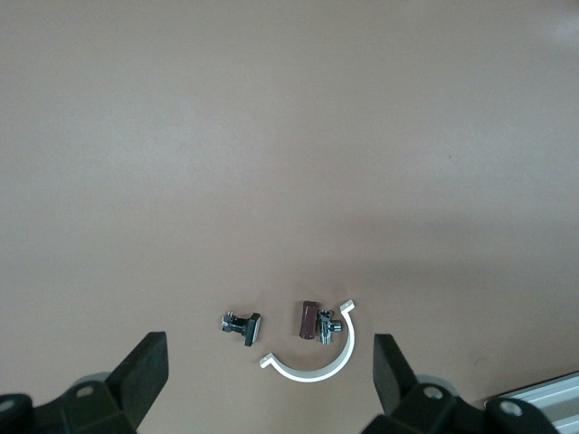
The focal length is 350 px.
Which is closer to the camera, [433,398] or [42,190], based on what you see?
[433,398]

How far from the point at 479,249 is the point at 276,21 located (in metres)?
0.525

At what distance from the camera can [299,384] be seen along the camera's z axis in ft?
2.113

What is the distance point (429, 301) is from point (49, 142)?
2.337 ft

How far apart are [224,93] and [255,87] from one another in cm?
5.2

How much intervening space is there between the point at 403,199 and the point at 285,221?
0.208 meters

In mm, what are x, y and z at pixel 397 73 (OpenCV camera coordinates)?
(177, -247, 585)

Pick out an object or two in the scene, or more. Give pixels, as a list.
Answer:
- white clamp ring (312, 376)

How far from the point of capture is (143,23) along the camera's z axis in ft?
1.847

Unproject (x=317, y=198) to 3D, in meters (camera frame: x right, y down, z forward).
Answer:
(0.043, -0.039, 0.606)

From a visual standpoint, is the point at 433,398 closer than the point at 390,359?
Yes

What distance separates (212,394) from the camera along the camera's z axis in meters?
0.641

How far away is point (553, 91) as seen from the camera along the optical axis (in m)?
0.597

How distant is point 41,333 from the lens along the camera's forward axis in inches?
24.25

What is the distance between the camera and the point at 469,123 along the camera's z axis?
59.9 cm

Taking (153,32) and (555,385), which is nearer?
(153,32)

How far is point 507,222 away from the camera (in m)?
0.622

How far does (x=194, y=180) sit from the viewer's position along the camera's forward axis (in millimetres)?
595
